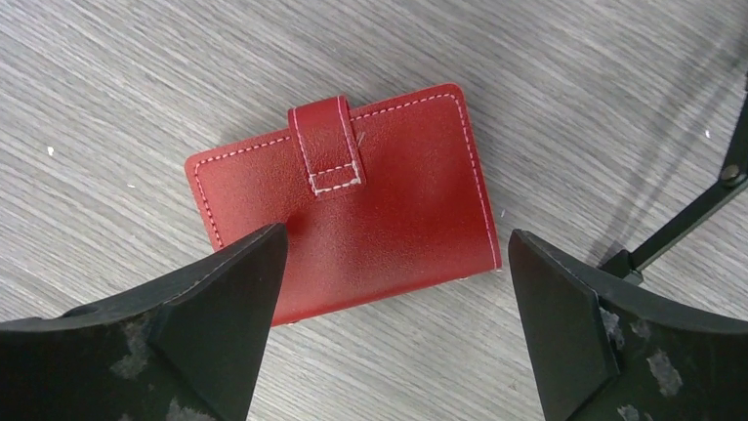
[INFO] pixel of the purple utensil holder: can't see any purple utensil holder
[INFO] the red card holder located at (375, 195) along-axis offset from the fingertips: 15 mm
